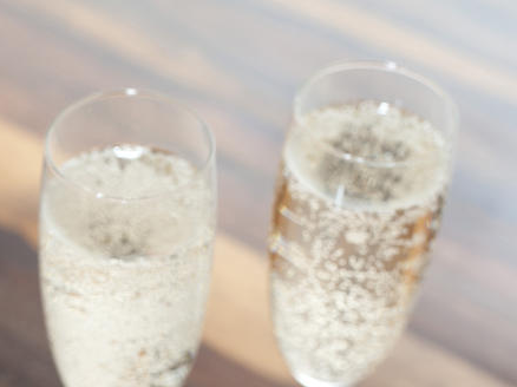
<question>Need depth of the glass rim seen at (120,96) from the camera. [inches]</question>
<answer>It's roughly 20.5 in from the lens.</answer>
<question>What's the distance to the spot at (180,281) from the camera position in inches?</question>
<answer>I'd say 19.7 in.</answer>
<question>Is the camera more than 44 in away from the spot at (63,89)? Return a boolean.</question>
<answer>false</answer>
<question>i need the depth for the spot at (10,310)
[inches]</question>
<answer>That's 26.0 in.</answer>
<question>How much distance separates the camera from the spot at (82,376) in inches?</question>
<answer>Approximately 20.9 in.</answer>
